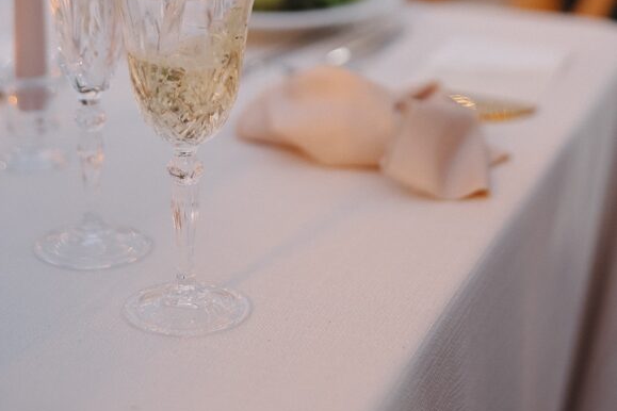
(1) Tell me the distance from the viewpoint to the white plate @ (345, 13). Roughly is fine. Tell me briefly.
Solution: Maybe 1.40 m.
